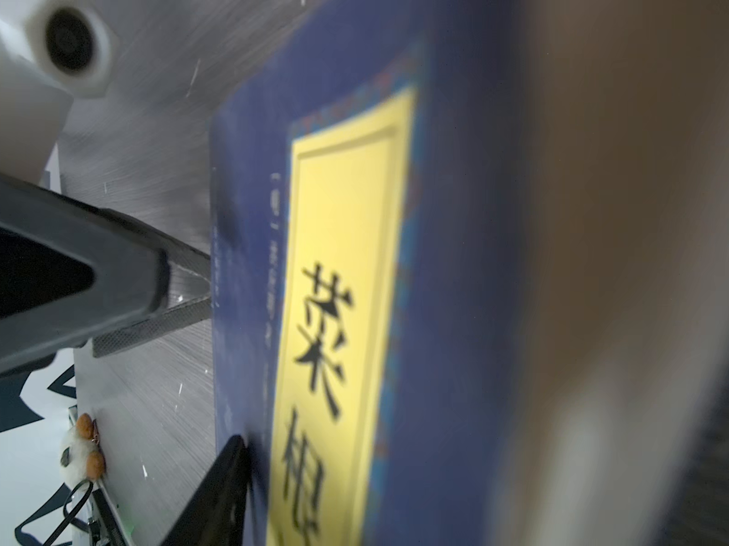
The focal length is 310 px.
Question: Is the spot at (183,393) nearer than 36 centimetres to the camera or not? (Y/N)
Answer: Y

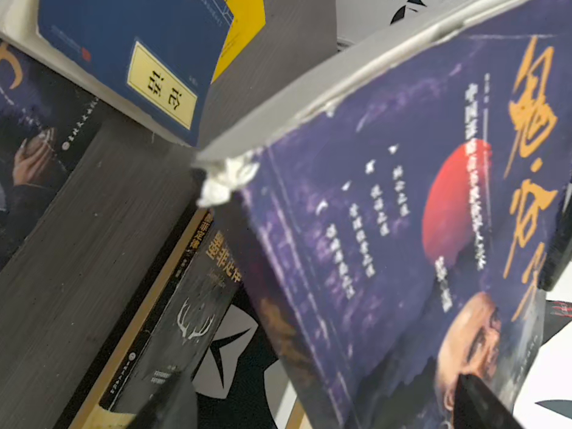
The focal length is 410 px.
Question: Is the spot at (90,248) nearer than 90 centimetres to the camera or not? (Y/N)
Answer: Y

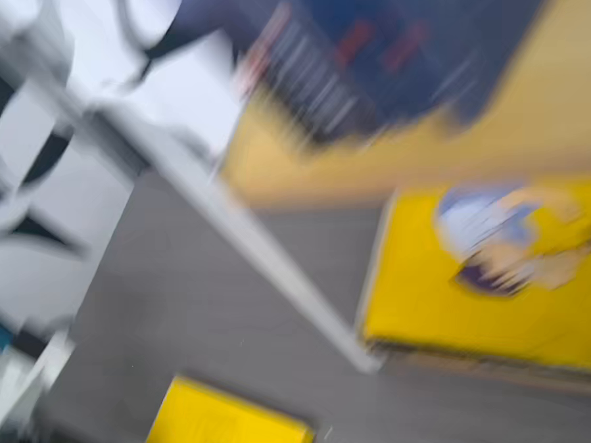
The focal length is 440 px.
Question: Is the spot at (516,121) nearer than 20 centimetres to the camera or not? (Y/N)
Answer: Y

